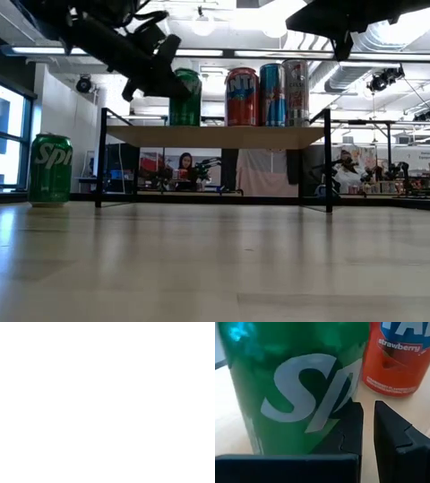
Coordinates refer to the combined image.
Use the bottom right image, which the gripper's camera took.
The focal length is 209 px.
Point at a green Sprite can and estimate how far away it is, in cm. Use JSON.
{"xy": [294, 356], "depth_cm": 7.5}
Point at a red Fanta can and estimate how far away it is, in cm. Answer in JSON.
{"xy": [413, 324], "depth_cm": 14.9}
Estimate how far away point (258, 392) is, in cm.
8.6
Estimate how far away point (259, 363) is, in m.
0.076
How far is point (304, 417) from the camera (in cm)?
9.4
